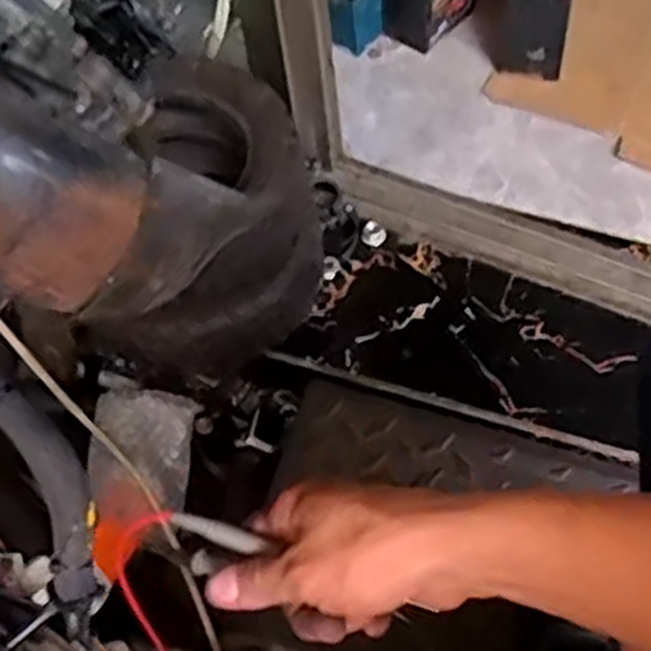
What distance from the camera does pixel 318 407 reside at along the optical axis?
89.8cm

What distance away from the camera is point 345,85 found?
3.839 feet

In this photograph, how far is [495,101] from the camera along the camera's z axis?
1.121 m

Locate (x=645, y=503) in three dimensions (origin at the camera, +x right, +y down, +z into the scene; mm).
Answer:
(138, 76, 365)

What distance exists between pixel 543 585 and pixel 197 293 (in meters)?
0.510

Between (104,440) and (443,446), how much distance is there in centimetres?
31.6

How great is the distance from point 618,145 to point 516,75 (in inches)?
6.38

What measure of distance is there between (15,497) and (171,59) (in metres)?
0.452

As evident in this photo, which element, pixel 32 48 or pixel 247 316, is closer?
pixel 32 48

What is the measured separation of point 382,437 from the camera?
2.825ft

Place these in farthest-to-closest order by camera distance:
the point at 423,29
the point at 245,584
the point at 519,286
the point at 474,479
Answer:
the point at 423,29, the point at 519,286, the point at 474,479, the point at 245,584

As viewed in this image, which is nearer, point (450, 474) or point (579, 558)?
point (579, 558)

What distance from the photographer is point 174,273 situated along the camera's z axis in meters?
0.511

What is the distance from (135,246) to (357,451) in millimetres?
421

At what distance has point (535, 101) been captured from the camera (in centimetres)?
112.1

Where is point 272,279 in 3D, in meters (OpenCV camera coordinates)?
(-0.048, -0.040, 0.863)

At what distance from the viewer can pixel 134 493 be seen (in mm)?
826

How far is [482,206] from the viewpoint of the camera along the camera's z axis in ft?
3.346

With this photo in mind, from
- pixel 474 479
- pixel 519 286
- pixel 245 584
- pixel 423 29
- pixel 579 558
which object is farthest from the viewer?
pixel 423 29

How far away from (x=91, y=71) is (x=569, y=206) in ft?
2.104

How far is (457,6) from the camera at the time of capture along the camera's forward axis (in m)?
1.178

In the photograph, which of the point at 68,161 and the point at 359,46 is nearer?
the point at 68,161

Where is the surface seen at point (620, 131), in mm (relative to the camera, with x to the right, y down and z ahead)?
(359, -234, 1093)
